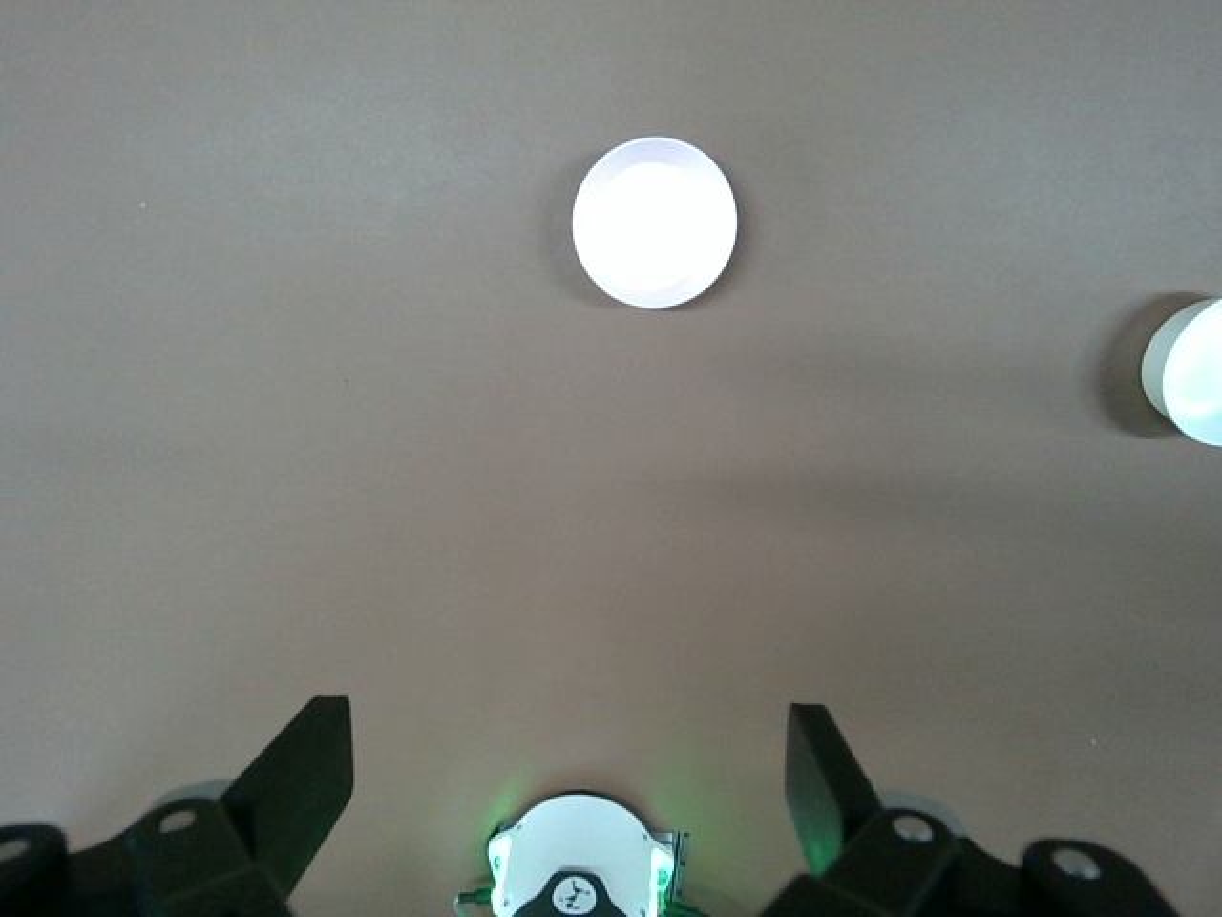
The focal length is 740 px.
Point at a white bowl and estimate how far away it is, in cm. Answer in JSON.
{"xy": [1188, 373], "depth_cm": 56.2}
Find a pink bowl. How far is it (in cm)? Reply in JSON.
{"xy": [653, 222], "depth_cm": 57.4}
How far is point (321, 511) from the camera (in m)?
0.66
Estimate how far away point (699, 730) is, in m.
0.70
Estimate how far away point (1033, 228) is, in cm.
56.7
